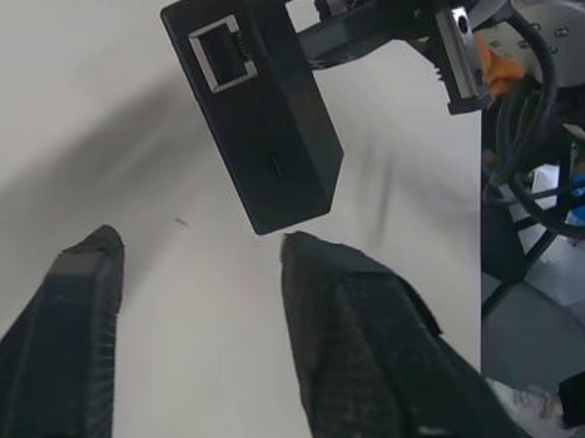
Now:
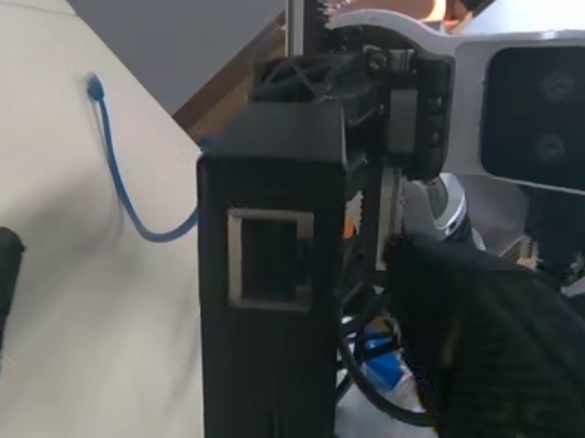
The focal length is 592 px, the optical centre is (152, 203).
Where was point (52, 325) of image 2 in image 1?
[220, 185]
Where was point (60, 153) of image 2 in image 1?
hidden
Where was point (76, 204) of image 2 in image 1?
hidden
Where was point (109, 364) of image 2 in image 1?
hidden
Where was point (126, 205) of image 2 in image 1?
hidden
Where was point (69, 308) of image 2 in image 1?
hidden
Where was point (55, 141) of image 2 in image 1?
hidden
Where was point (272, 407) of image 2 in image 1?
moved
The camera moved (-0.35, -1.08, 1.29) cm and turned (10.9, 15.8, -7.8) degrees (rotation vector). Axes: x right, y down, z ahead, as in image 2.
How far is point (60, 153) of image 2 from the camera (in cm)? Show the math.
Same point in image 1: hidden, so can't triangulate
Depth by eye ≈ 38.3 cm
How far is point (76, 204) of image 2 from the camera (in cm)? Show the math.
Same point in image 1: hidden, so can't triangulate
Depth by eye ≈ 35.5 cm
